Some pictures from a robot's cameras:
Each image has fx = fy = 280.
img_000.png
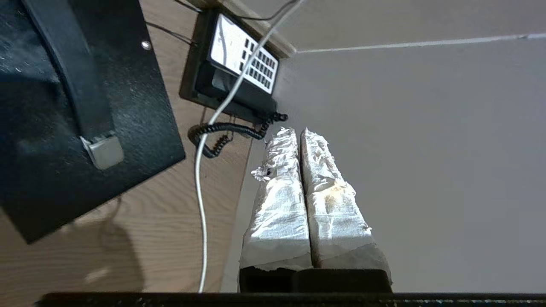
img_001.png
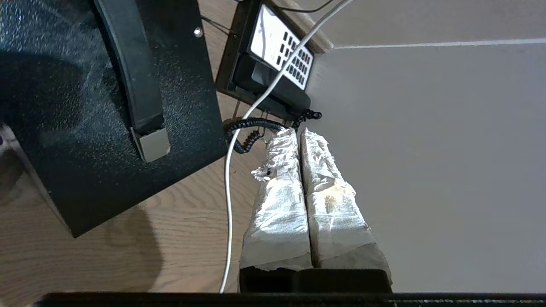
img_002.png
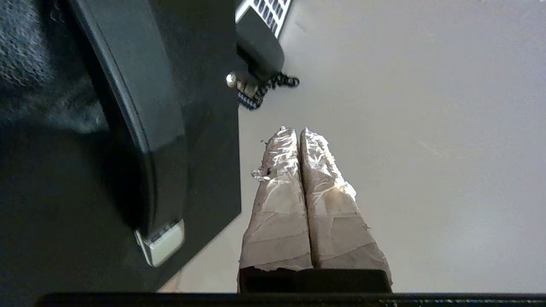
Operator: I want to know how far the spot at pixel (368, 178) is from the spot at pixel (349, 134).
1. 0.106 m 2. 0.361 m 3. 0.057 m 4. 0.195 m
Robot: 3
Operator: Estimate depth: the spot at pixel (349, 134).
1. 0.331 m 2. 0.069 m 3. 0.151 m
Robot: 1
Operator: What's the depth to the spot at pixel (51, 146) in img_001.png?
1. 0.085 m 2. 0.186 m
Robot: 2
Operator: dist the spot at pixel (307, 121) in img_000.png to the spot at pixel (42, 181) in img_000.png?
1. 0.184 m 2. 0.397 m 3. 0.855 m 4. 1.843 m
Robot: 2
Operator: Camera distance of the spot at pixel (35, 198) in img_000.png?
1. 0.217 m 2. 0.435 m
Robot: 1
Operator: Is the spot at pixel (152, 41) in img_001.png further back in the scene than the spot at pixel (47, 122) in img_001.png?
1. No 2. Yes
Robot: 2
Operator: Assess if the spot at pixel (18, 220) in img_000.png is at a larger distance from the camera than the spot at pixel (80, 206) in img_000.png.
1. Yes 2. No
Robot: 2
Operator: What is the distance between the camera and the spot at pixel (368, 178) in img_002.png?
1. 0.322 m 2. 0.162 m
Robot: 1
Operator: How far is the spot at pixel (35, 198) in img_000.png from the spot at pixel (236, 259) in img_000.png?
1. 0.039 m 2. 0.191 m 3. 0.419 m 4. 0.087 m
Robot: 3
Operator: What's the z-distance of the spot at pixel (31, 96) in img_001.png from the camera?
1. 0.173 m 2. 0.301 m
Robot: 1
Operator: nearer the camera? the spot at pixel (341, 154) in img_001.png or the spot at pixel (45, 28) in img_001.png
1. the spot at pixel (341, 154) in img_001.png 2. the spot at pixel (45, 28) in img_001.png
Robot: 2
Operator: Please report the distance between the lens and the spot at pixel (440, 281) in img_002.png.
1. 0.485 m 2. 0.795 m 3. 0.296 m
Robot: 3
